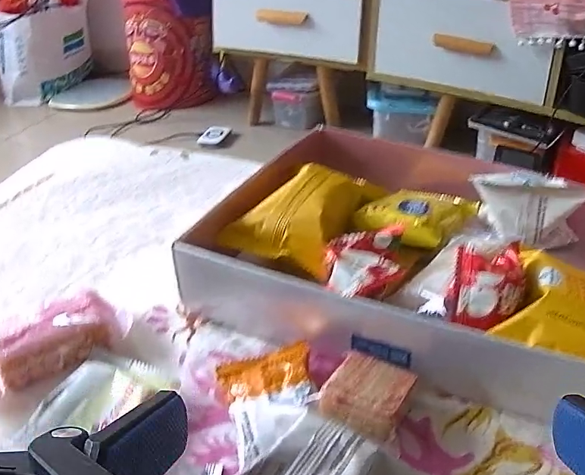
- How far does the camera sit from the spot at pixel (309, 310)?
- 283 millimeters.
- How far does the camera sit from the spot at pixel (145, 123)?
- 1445 millimeters.
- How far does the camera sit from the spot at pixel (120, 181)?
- 479 millimeters.
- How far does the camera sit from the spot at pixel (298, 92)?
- 1313 millimeters.
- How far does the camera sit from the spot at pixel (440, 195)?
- 412 millimeters.
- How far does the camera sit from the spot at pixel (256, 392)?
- 270 millimeters.
